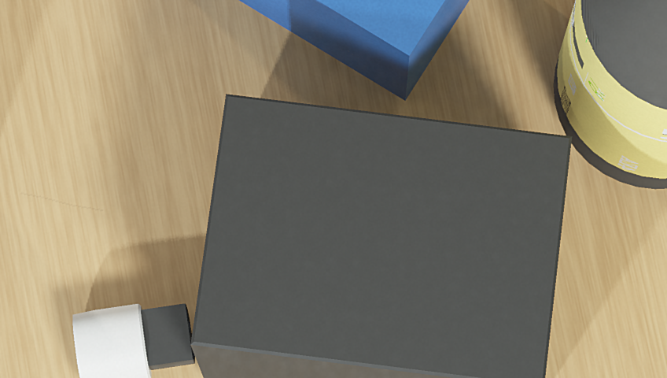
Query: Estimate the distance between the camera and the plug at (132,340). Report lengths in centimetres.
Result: It's 71.9 centimetres away.
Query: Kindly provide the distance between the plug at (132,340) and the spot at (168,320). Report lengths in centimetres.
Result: Around 1.2 centimetres.
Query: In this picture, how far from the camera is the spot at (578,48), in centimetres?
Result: 68.2 centimetres, roughly.
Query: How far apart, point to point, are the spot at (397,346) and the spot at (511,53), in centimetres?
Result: Looks like 12.3 centimetres.
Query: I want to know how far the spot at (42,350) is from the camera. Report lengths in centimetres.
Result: 73.8 centimetres.
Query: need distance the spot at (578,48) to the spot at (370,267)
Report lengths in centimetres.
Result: They're about 8.0 centimetres apart.
